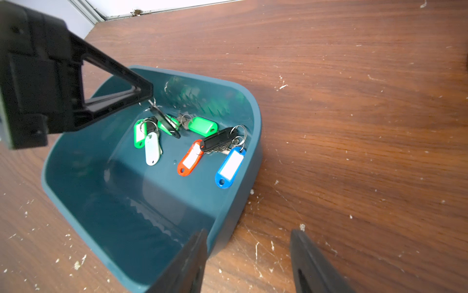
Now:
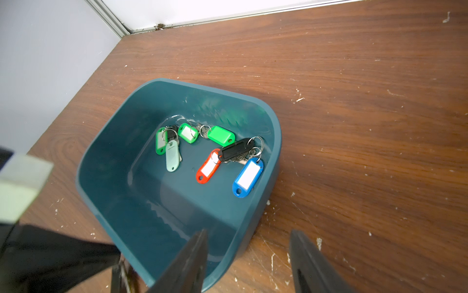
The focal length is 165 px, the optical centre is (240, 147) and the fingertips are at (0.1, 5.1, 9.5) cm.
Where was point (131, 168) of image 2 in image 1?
[108, 164]
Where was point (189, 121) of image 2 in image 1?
[169, 112]
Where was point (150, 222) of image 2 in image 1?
[130, 218]
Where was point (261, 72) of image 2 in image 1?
[244, 59]
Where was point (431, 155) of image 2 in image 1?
[408, 137]
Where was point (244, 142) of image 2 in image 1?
[227, 131]
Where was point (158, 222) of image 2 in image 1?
[138, 218]
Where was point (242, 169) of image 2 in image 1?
[225, 159]
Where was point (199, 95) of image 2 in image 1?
[179, 83]
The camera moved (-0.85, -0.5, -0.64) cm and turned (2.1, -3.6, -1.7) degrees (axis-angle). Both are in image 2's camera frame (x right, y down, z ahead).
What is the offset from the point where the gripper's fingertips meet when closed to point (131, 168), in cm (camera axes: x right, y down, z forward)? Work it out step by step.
Same point in image 1: (108, 164)
Lens distortion: small
Without the rotation = (108, 164) rotated by (-2.1, 3.6, 1.7) degrees = (123, 166)
Parallax in x = 123 - 131 = -8 px, too small to triangulate
Depth ≈ 26.4 cm
Right of the camera ≈ -17.5 cm
Down from the camera ≈ 3.2 cm
Offset = (right, down, depth) - fingertips = (-17.5, 3.2, 26.4) - (0.1, 5.1, 9.5) = (-17.6, -1.9, 16.9) cm
Is that point where the fingertips would close? no
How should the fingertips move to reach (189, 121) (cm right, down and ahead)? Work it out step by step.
Same point in image 1: (169, 112)
Lens distortion: small
Without the rotation = (169, 112) rotated by (-2.1, 3.6, 1.7) degrees = (182, 117)
Parallax in x = 182 - 189 = -7 px, too small to triangulate
Depth ≈ 27.7 cm
Right of the camera ≈ -8.6 cm
Down from the camera ≈ -4.0 cm
Offset = (right, down, depth) - fingertips = (-8.6, -4.0, 27.7) - (0.1, 5.1, 9.5) = (-8.7, -9.1, 18.2) cm
Is that point where the fingertips would close? no
